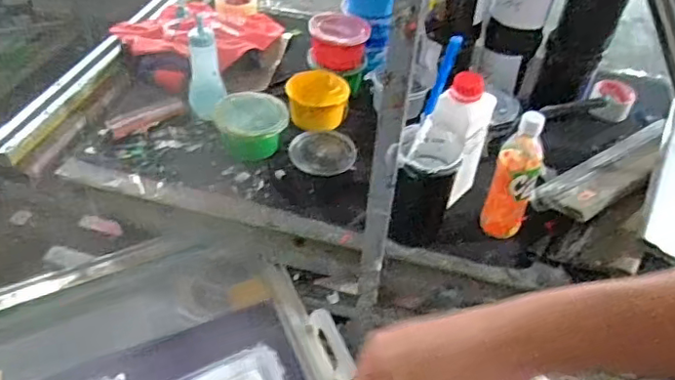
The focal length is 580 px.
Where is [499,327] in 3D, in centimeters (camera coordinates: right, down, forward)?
(8.3, 7.0, 29.0)

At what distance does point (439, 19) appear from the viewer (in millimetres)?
1017

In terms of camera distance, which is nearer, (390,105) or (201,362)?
(390,105)

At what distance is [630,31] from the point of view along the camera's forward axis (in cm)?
142.5

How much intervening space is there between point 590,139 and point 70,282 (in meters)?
0.934

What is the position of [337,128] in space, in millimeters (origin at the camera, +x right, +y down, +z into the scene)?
(0, -109, 1024)

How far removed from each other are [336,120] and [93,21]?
155.1 cm

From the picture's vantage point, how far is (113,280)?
910 millimetres

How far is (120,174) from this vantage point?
913 mm

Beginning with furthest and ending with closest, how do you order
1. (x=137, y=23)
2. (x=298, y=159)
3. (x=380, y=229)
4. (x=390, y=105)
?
(x=137, y=23) → (x=298, y=159) → (x=380, y=229) → (x=390, y=105)

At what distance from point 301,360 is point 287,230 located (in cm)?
18.9

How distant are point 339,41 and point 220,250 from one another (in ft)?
1.396

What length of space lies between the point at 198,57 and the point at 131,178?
0.224 m

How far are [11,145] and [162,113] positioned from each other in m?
0.235

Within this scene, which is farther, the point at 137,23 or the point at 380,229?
the point at 137,23

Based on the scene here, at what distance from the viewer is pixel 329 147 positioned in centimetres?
98.8

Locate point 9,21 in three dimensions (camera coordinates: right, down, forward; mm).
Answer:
(-1121, -577, 2019)

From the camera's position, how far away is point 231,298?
36.58 inches

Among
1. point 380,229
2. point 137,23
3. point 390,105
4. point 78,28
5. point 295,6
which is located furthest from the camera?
point 78,28

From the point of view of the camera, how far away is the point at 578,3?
1.000 metres

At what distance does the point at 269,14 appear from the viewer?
128.0 cm

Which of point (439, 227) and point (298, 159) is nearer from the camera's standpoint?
point (439, 227)

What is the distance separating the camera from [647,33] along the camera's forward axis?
1.397m
